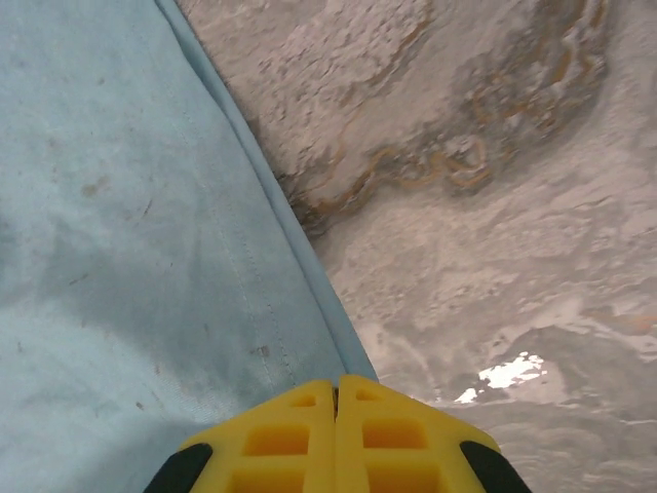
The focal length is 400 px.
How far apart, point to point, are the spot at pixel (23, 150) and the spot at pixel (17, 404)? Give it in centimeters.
11.7 cm
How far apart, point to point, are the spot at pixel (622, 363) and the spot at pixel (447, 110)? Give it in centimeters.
12.9 cm
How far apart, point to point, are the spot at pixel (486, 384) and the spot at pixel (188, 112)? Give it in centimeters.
17.1 cm
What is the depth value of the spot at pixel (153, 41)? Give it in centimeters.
16.7 cm
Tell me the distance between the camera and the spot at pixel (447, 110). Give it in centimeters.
16.2 cm
